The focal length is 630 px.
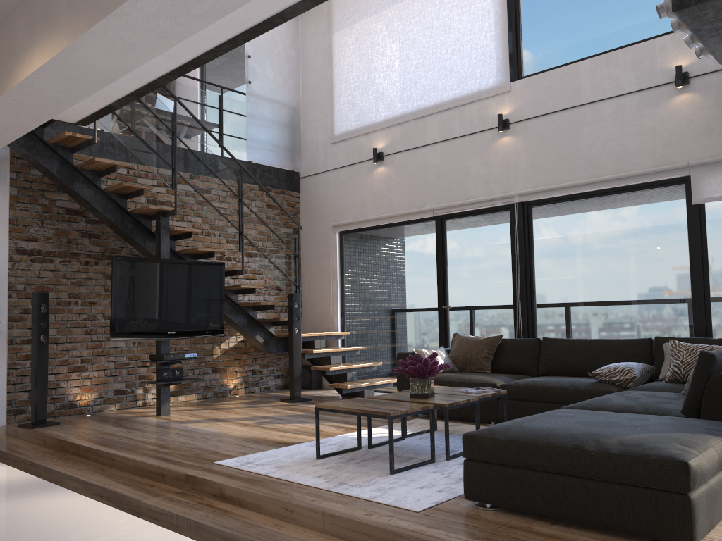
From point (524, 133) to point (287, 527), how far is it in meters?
4.72

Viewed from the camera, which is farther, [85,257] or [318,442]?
[85,257]

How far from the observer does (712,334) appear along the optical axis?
5.20 m

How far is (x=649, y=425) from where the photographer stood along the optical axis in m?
2.86

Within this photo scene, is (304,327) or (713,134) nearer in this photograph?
(713,134)

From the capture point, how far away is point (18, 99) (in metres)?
3.65

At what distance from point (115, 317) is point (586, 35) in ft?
16.9

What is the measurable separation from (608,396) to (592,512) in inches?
58.2

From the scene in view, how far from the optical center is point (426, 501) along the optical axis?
3.01 meters

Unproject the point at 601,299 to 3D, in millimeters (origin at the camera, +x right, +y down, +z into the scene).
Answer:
(2241, 183, 5836)

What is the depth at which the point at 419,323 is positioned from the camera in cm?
724

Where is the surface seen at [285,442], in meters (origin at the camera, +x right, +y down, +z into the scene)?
(-0.55, 1.20, 4.59)

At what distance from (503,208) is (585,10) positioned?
204 centimetres

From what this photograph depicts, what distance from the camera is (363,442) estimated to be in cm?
450

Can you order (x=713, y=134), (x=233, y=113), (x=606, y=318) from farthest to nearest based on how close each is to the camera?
1. (x=233, y=113)
2. (x=606, y=318)
3. (x=713, y=134)

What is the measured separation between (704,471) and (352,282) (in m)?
5.84

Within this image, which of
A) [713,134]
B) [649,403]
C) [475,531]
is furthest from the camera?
[713,134]

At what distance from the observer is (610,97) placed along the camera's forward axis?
18.8 ft

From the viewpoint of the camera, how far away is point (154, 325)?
19.4ft

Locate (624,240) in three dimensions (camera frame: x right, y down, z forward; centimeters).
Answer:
(240, -36, 571)

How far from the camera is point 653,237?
553 centimetres

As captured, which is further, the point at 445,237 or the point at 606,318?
the point at 445,237

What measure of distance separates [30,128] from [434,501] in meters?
3.51
